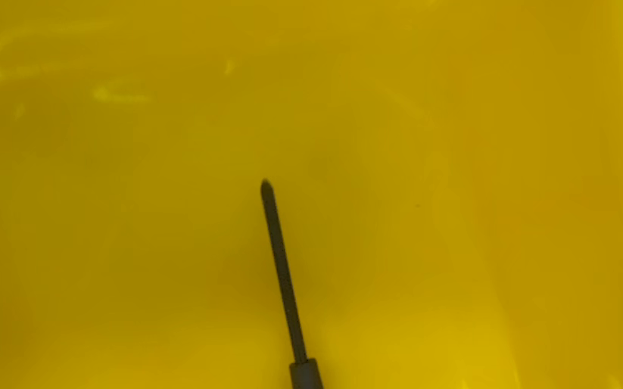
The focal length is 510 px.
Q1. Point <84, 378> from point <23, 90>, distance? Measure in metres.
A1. 0.072m

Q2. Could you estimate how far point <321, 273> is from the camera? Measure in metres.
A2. 0.151m

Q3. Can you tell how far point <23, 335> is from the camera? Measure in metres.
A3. 0.139m

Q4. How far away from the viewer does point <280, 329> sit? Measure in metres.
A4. 0.148m

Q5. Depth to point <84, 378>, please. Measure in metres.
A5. 0.140m

